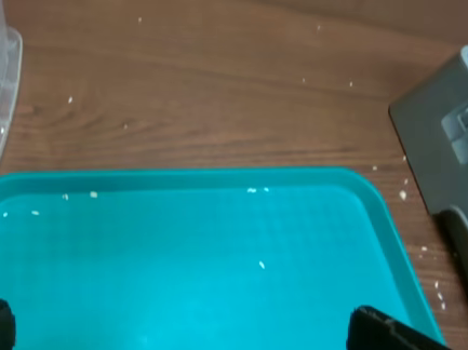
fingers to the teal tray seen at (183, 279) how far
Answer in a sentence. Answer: The teal tray is located 21.5 centimeters from the end effector's fingertips.
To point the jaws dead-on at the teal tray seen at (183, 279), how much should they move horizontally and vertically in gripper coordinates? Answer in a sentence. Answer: In the end effector's frame, pointing the fingers straight at the teal tray seen at (183, 279) calls for a shift of 0.1 centimeters right and 12.8 centimeters down.
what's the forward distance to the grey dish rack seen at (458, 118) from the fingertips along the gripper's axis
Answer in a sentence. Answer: The forward offset of the grey dish rack from the gripper's fingertips along the gripper's axis is 31.3 centimeters.
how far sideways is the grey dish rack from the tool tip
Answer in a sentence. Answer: The side-to-side move that centers the gripper on the grey dish rack is 30.6 centimeters right.
